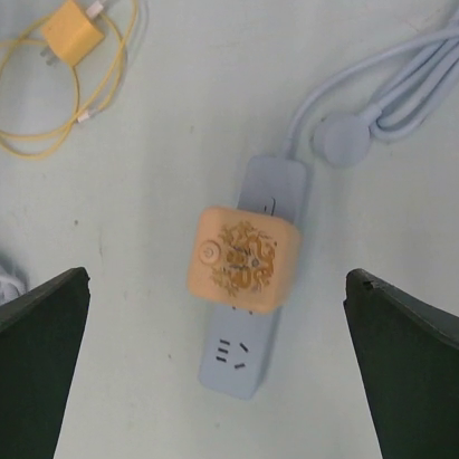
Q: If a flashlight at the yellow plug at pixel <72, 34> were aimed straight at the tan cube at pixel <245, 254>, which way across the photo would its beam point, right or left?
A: right
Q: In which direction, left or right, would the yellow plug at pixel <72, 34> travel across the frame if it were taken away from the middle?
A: left
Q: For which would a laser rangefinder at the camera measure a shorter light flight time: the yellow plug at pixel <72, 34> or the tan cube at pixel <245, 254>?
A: the tan cube
